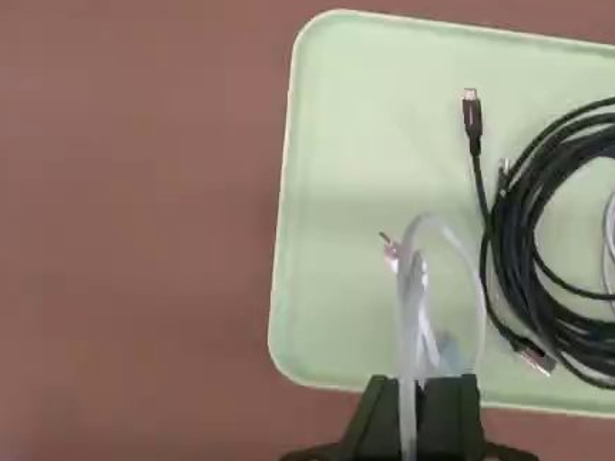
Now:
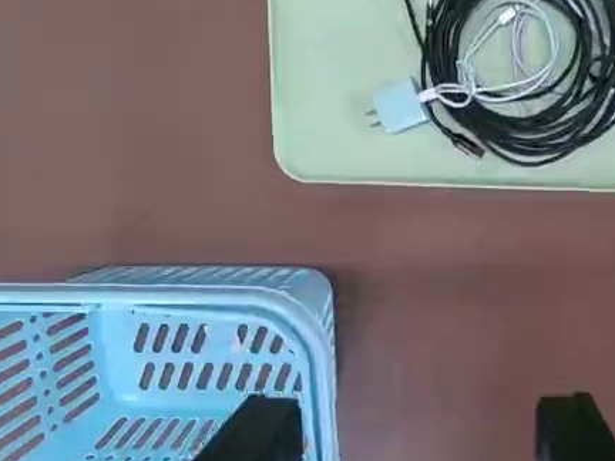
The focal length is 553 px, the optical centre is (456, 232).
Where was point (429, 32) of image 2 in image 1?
[498, 202]
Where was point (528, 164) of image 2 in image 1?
[614, 385]
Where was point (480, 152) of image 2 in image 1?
[550, 365]
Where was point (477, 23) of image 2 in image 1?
[564, 198]
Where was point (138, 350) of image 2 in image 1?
out of view
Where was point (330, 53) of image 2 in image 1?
[362, 218]
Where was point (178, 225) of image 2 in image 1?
[118, 427]
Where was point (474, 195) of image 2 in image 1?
[536, 419]
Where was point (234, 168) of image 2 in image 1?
[208, 357]
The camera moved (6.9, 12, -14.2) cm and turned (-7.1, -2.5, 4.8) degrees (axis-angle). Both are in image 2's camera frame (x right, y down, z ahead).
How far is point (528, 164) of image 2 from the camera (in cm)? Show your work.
Match in image 1: (614, 385)
Lens distortion: small
With the camera's turn undone = (614, 385) rotated by (7.1, 2.5, -4.8) degrees = (646, 301)
Disparity in y = 301 − 164 = 137 px
Pixels from centre = 301 − 232 = 69 px
Depth = (focal length × move down − pixels from centre × move ahead) ÷ disparity = (553 × 12 − 69 × (-14.2)) ÷ 137 = (6636 − (-979.8)) ÷ 137 = 7615.8 ÷ 137 = 55.6 cm
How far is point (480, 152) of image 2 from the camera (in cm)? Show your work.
Match in image 1: (550, 365)
Lens distortion: small
With the camera's turn undone = (550, 365) rotated by (7.1, 2.5, -4.8) degrees = (581, 286)
Disparity in y = 286 − 152 = 134 px
Pixels from centre = 286 − 232 = 54 px
Depth = (focal length × move down − pixels from centre × move ahead) ÷ disparity = (553 × 12 − 54 × (-14.2)) ÷ 134 = (6636 − (-766.8)) ÷ 134 = 7402.8 ÷ 134 = 55.2 cm
